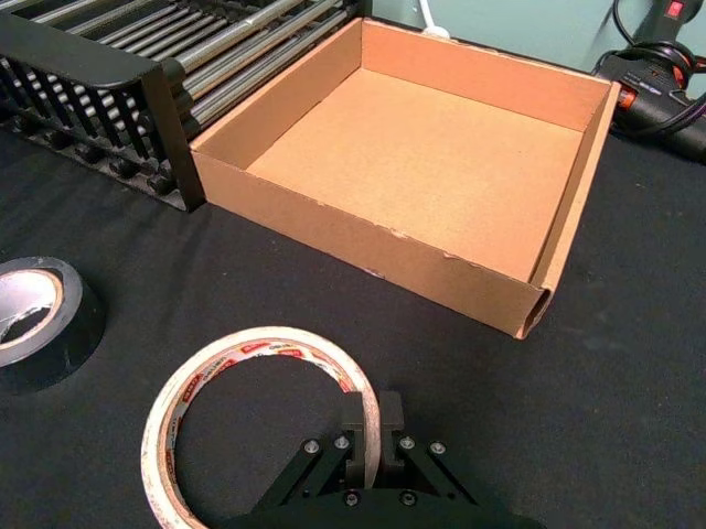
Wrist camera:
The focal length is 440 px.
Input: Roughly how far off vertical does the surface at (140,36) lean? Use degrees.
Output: 88 deg.
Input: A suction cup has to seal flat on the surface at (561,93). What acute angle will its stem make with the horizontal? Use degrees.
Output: 3 deg.
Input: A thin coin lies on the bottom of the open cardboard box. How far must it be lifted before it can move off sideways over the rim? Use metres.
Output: 0.038 m.
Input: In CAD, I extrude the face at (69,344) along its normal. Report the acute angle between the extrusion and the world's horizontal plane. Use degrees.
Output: 1 deg.
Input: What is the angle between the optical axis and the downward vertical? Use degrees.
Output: 39 deg.
